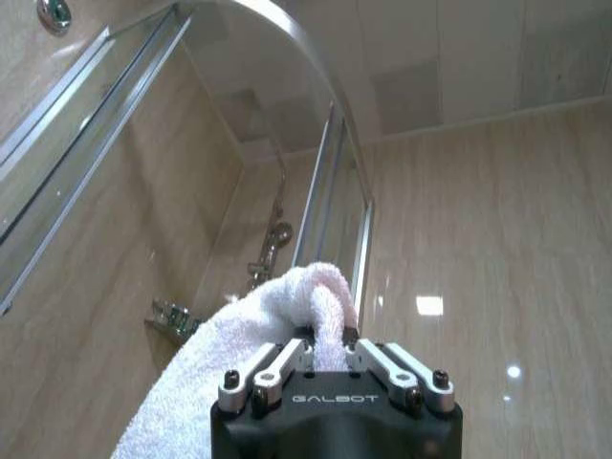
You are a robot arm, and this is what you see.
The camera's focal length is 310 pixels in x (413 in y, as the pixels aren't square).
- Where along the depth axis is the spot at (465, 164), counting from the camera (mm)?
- ~1310 mm
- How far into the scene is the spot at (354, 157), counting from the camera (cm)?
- ~123.5 cm
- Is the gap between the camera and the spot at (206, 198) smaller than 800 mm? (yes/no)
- No
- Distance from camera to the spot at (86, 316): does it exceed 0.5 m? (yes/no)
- Yes
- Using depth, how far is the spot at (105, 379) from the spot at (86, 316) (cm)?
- ~19.5 cm
